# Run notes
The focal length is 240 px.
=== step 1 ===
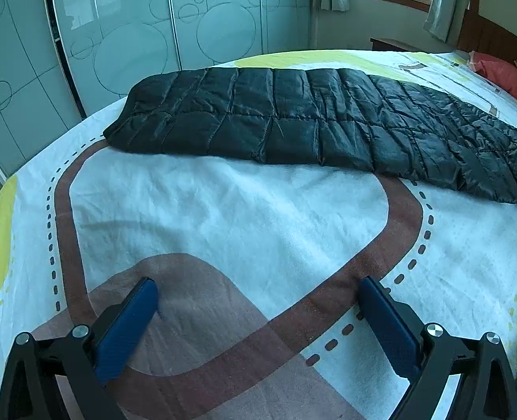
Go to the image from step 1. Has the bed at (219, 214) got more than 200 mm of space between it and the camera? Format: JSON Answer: {"result": false}
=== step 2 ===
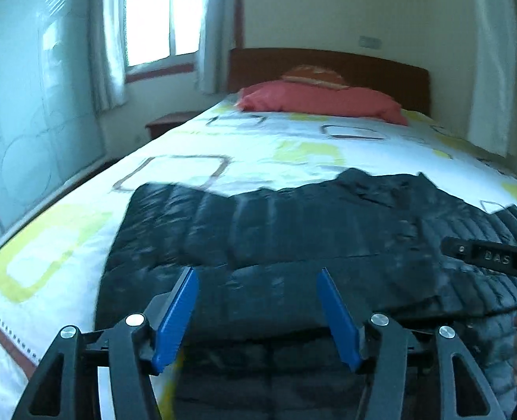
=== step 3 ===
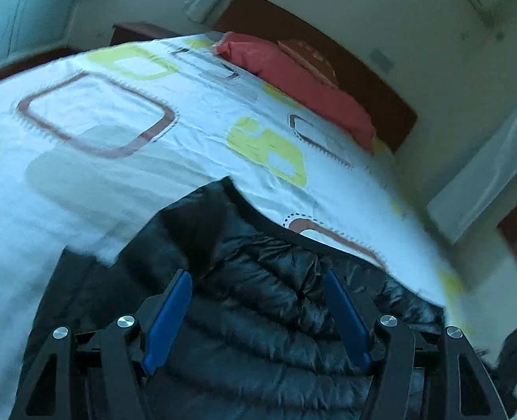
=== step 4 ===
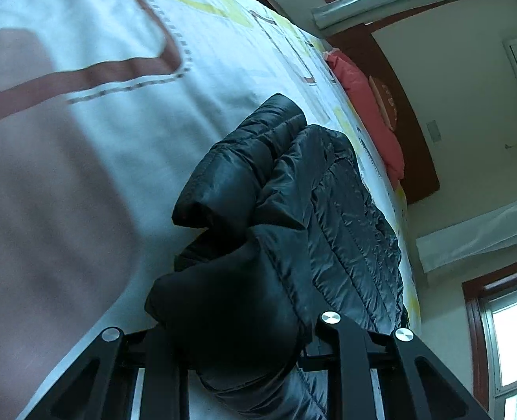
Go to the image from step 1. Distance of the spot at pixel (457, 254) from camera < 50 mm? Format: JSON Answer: {"result": false}
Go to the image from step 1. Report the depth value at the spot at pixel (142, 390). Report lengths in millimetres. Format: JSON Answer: {"result_mm": 72}
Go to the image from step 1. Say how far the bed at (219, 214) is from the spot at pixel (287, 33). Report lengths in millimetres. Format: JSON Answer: {"result_mm": 2120}
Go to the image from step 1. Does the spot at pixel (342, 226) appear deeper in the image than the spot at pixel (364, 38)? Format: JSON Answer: {"result": false}
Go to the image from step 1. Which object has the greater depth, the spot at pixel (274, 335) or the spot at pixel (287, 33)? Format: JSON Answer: {"result": "spot at pixel (287, 33)"}
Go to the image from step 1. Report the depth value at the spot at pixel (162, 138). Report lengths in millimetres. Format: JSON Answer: {"result_mm": 165}
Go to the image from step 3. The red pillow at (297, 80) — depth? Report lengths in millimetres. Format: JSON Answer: {"result_mm": 943}
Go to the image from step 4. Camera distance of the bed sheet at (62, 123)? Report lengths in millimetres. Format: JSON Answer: {"result_mm": 97}
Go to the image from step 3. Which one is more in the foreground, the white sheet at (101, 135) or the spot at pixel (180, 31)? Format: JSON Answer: {"result": "white sheet at (101, 135)"}
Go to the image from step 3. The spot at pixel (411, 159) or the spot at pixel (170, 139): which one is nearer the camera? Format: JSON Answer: {"result": "spot at pixel (170, 139)"}
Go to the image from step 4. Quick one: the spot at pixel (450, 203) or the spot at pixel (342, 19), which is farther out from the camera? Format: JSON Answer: {"result": "spot at pixel (450, 203)"}
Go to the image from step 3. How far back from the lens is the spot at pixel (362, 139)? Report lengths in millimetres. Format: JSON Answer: {"result_mm": 1028}
